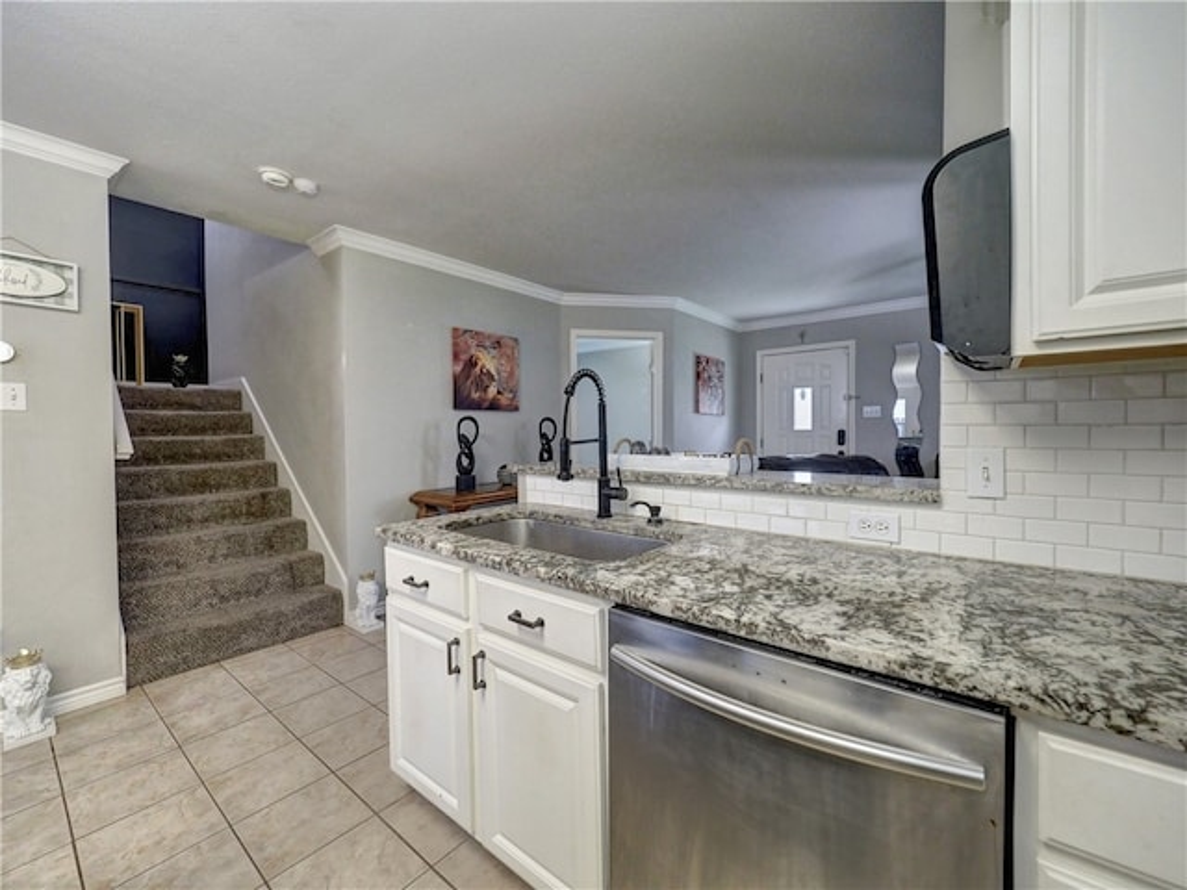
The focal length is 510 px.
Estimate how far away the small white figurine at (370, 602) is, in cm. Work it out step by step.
Edges: (368, 572), (368, 631)
True size ≈ 35.1 cm
Size in pixels = 631 - 572 = 59 px
Distance = focal length · true size / size in pixels = 510 · 35.1 / 59 = 303.4 cm
